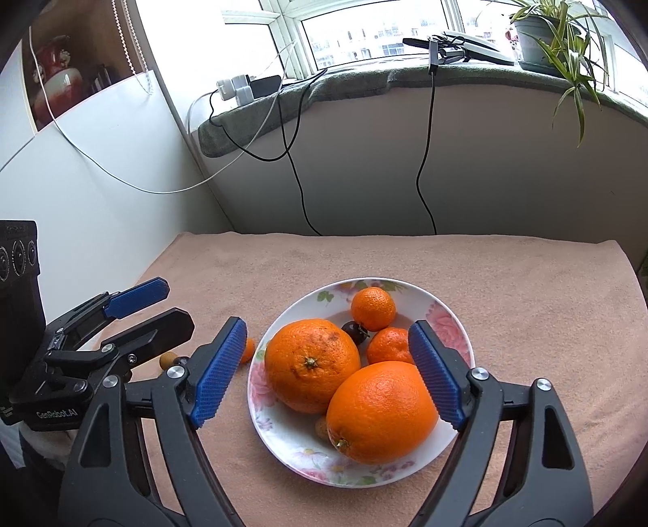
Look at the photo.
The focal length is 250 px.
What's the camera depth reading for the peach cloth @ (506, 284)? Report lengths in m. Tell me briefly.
Estimated at 0.205 m.
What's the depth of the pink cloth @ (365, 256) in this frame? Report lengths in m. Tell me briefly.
0.295 m or so.
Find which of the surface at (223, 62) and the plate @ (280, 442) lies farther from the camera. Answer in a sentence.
It would be the surface at (223, 62).
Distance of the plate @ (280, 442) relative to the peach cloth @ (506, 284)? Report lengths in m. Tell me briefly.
Looks like 0.251 m.
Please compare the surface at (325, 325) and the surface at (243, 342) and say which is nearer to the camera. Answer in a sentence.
The closer one is the surface at (243, 342).
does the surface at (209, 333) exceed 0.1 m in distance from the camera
yes
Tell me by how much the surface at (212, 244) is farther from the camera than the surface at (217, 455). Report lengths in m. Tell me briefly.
By about 0.260 m.
